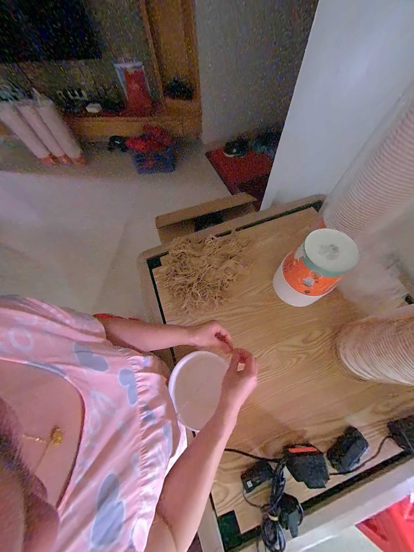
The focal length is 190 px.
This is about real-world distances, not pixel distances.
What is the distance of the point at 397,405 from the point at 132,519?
0.692 meters

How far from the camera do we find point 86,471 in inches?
7.90

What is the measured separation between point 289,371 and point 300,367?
0.126 feet

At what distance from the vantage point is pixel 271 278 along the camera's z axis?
2.279ft

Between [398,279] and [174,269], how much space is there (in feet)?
2.290

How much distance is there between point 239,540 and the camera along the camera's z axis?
16.87 inches

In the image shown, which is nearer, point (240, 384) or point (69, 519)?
point (69, 519)

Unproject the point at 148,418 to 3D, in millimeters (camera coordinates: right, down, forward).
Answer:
(-97, 234, 304)

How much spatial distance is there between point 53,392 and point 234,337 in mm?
473

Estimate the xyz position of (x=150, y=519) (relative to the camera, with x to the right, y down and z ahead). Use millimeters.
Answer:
(-71, 306, 233)

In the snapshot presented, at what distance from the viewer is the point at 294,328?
61.0 centimetres

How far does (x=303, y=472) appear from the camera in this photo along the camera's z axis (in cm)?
42.5

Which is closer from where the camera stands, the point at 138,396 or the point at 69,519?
the point at 69,519

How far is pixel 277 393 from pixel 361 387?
243 millimetres

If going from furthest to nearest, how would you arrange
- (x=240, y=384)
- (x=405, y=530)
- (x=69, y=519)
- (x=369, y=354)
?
1. (x=405, y=530)
2. (x=369, y=354)
3. (x=240, y=384)
4. (x=69, y=519)

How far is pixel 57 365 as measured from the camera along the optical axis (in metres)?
0.230

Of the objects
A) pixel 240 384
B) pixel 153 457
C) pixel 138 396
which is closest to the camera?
pixel 153 457

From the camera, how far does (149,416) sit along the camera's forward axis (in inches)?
12.23

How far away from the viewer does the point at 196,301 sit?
657mm

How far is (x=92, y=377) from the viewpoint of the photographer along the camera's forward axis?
25.7cm

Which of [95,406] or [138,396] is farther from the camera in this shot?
[138,396]

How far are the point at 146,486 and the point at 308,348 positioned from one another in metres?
0.530

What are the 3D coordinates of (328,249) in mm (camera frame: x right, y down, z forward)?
(310, -67, 474)
